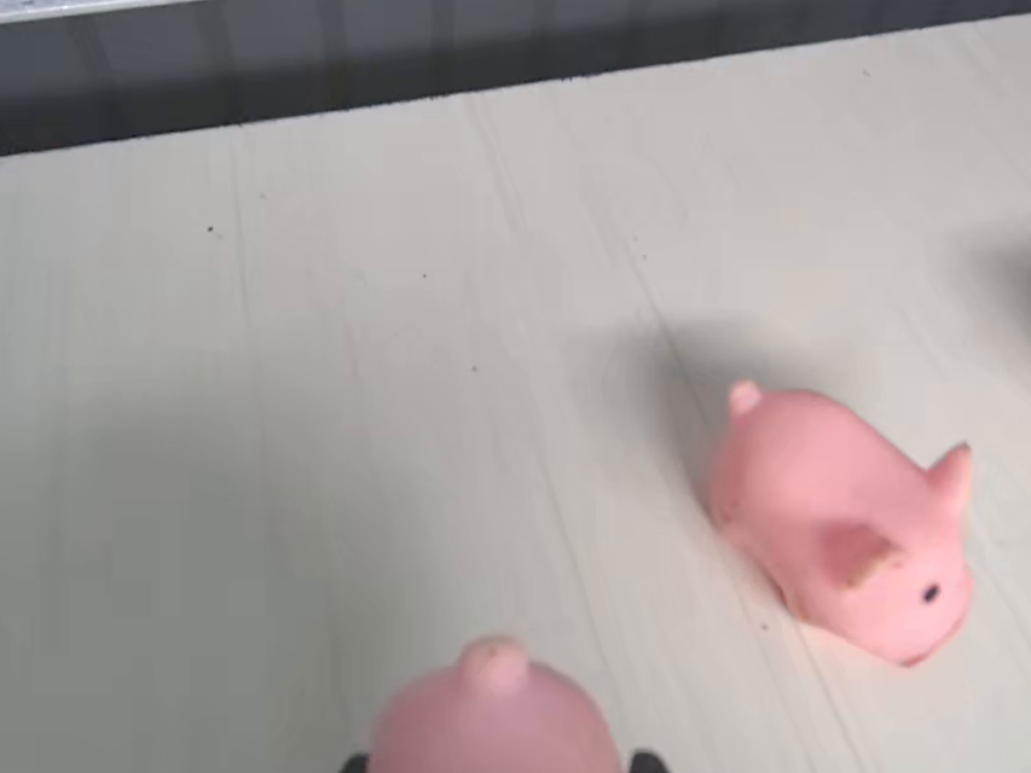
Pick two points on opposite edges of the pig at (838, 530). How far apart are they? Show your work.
Actual size ≈ 3.2 cm
Edge pixels: (806, 623), (874, 430)
Size in pixels = sqrt((874 - 806)^2 + (623 - 430)^2) = 205 px
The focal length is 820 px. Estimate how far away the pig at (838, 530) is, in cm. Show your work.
Depth = focal length * actual size / size in pixels = 820 * 3.2 / 205 = 12.8 cm
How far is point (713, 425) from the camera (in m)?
0.167
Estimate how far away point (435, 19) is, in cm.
42.2
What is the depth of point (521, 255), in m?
0.191
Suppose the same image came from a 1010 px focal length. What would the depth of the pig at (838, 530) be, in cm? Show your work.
Depth = focal length * actual size / size in pixels = 1010 * 3.2 / 205 = 15.8 cm
